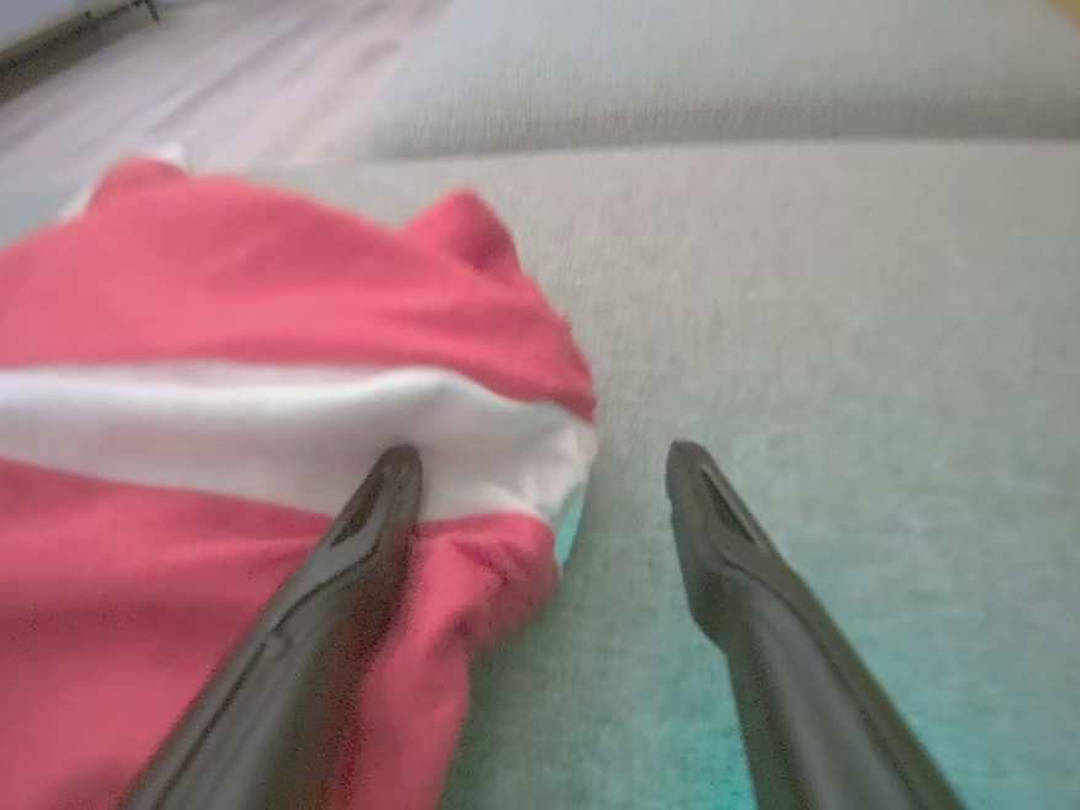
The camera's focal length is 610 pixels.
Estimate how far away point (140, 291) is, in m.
0.109
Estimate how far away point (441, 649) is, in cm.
8.6
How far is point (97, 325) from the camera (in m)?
0.106
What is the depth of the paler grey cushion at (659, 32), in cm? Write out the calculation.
Actual size ≈ 48.1 cm
Edge pixels: (425, 39), (1070, 22)
Size in pixels = √((1070 - 425)² + (39 - 22)²) = 645 px
Depth = focal length · actual size / size in pixels = 610 · 48.1 / 645 = 45.5 cm
